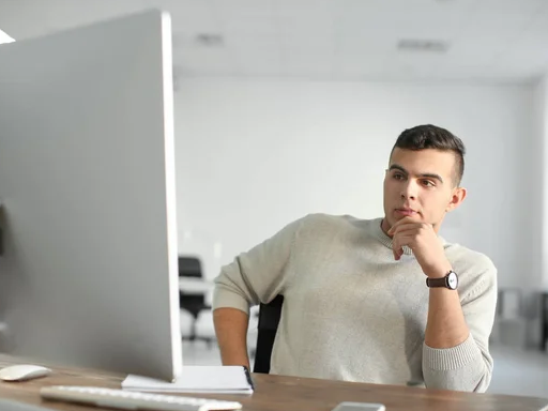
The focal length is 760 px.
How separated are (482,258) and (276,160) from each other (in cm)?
739

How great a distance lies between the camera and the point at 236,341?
1.70m

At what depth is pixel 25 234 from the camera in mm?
975

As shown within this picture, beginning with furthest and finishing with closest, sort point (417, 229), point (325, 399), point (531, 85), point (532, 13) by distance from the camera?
point (531, 85)
point (532, 13)
point (417, 229)
point (325, 399)

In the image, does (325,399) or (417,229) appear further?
(417,229)

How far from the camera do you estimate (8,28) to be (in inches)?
279

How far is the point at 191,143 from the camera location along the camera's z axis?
29.8ft

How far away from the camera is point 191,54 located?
8032 millimetres

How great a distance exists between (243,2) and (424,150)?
4846 millimetres

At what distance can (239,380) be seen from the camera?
1.22 metres

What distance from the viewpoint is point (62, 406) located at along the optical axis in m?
1.06

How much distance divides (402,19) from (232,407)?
19.5ft

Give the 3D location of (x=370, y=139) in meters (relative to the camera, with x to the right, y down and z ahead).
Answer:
(1.15, -0.78, 9.01)

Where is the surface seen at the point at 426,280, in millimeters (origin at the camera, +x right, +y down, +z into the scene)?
(311, 154, 1547)

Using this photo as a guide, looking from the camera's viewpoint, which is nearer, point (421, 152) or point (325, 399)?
point (325, 399)

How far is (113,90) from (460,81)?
8.46 metres

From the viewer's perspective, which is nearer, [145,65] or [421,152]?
[145,65]

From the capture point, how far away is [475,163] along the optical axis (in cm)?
889

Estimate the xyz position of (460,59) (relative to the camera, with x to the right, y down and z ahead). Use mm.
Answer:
(1945, -1522, 7894)

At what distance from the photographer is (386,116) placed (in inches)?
354

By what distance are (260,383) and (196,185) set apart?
7.85m

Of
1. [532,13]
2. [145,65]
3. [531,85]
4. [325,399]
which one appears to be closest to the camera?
[145,65]

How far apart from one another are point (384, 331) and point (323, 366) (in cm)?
15
